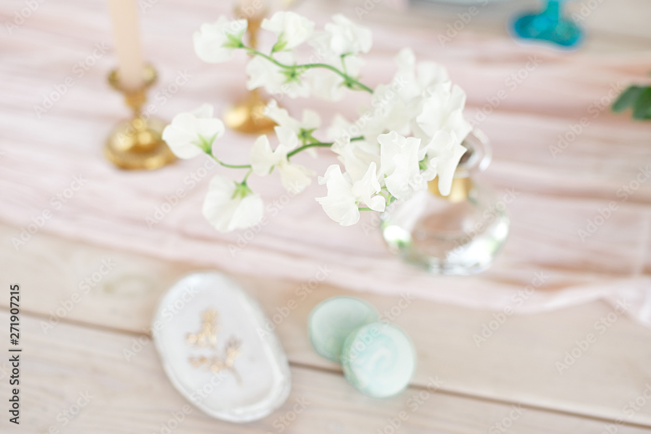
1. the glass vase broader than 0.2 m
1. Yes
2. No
2. No
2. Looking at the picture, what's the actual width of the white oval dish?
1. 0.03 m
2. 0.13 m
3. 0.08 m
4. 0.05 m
3. 0.08 m
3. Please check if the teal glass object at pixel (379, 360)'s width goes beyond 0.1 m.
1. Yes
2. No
2. No
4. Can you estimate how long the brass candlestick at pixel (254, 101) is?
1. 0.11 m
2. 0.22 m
1. 0.11 m
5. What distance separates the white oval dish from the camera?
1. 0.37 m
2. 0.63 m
2. 0.63 m
